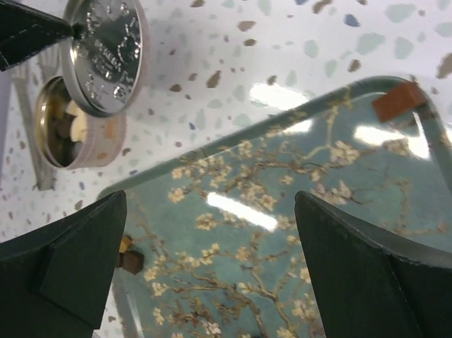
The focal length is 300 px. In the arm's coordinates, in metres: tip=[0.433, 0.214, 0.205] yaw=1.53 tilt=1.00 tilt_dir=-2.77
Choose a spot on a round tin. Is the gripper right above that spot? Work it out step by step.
Round tin: pixel (98, 150)
Where the gripper would land: (306, 180)
Offset right in the picture ≈ -0.275 m
Offset up in the picture ≈ 0.035 m
Picture right, in the arm's axes = (cos(yaw), sin(yaw)) = (cos(1.53), sin(1.53)) = (0.041, 0.999)
Picture up, in the arm's axes = (-sin(yaw), cos(yaw)) = (-0.999, 0.041)
Move = offset right × picture right + offset up × picture up = -0.275 × (0.041, 0.999) + 0.035 × (-0.999, 0.041) = (-0.046, -0.273) m
Target = tip + move = (0.433, 0.214) + (-0.046, -0.273) = (0.387, -0.059) m
Length of the move = √((-0.046)² + (-0.273)²) = 0.277 m
Lined up (within 0.02 m)? 0.277 ≥ 0.02, so no
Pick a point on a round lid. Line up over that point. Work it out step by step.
Round lid: pixel (102, 58)
Where the gripper would land: (306, 180)
Offset right in the picture ≈ -0.185 m
Offset up in the picture ≈ 0.128 m
Picture right, in the arm's axes = (cos(yaw), sin(yaw)) = (cos(1.53), sin(1.53)) = (0.041, 0.999)
Picture up, in the arm's axes = (-sin(yaw), cos(yaw)) = (-0.999, 0.041)
Move = offset right × picture right + offset up × picture up = -0.185 × (0.041, 0.999) + 0.128 × (-0.999, 0.041) = (-0.135, -0.180) m
Target = tip + move = (0.433, 0.214) + (-0.135, -0.180) = (0.298, 0.034) m
Length of the move = √((-0.135)² + (-0.180)²) = 0.225 m
Lined up before moving (within 0.02 m)? 0.225 ≥ 0.02, so no
